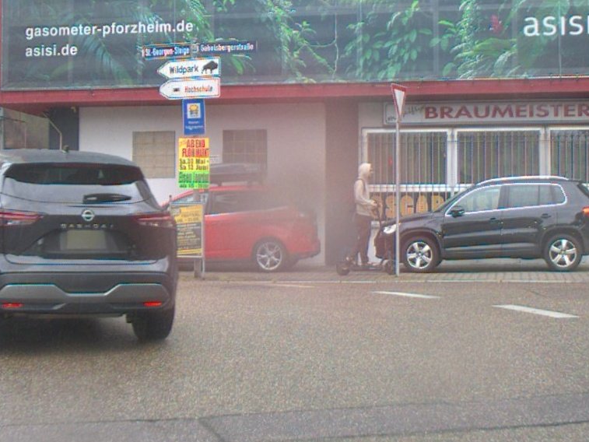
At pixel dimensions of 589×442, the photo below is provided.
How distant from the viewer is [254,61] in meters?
25.7

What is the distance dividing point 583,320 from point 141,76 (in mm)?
15816

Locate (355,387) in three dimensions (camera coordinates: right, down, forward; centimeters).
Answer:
(42, 108, 866)

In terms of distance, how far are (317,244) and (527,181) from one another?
13.9 feet

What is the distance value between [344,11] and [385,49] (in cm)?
113

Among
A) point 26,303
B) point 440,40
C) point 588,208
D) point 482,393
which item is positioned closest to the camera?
point 482,393

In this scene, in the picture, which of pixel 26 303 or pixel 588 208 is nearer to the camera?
pixel 26 303

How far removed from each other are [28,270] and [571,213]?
1542 centimetres

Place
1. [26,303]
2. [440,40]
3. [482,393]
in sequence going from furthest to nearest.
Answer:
[440,40] → [26,303] → [482,393]

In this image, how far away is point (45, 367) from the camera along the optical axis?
947 centimetres

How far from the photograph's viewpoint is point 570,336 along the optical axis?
10942 millimetres

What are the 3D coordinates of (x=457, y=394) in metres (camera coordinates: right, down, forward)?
(1.07, 1.08, 8.39)

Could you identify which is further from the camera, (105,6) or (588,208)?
(105,6)

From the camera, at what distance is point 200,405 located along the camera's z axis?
8.00 m

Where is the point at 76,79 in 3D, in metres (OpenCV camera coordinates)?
(-4.62, -2.85, 26.37)

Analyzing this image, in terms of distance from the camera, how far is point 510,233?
23372 millimetres

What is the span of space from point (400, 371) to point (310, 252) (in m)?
15.2

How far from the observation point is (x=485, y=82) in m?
24.9

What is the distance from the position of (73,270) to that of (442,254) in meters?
14.9

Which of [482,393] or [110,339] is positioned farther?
[110,339]

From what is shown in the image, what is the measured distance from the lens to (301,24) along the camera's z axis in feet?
83.8

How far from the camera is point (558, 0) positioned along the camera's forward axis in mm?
24762

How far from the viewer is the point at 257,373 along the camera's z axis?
942cm
